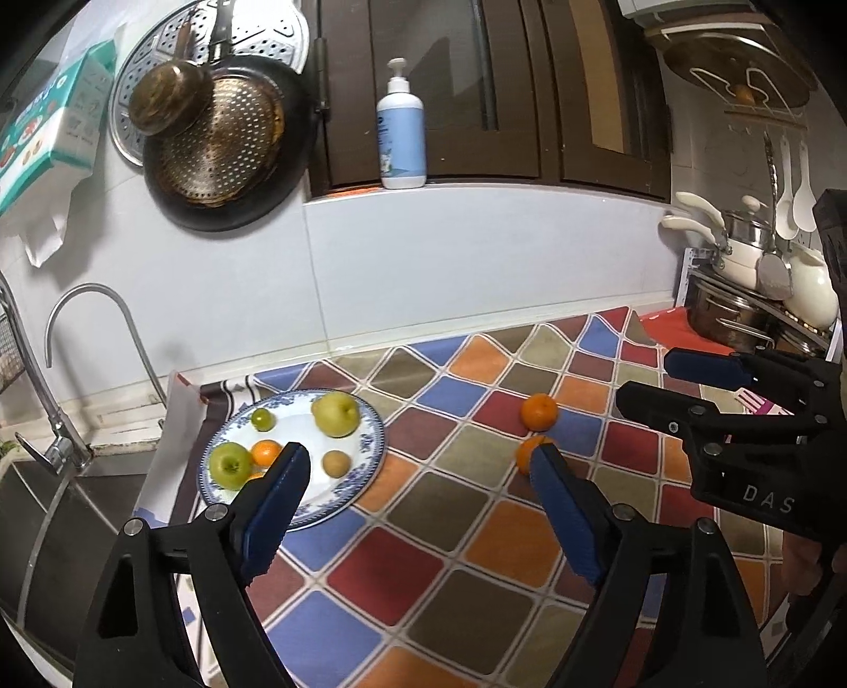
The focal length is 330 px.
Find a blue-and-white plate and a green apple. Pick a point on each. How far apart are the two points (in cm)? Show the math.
Blue-and-white plate: at (327, 495), depth: about 27.2 cm
Green apple: at (336, 409), depth: about 33.2 cm
Offset across the image: about 7.2 cm
Depth offset = 33.2 - 27.2 = 6.0 cm
Total distance = sqrt(offset across the image^2 + depth offset^2) = sqrt(7.2^2 + 6.0^2) = 9.4 cm
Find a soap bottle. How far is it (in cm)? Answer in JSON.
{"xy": [401, 137], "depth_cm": 33.8}
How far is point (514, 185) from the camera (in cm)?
42.0
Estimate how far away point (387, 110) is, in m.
0.318
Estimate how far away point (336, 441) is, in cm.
34.4
